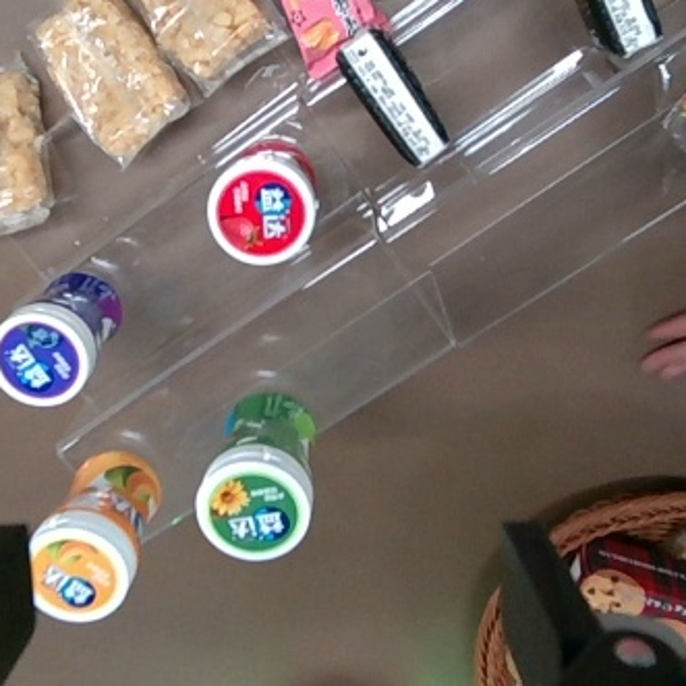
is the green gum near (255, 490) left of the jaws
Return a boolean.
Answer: true
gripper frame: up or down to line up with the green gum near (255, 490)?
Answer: down
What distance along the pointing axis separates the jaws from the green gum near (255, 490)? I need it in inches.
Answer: 8.4 in
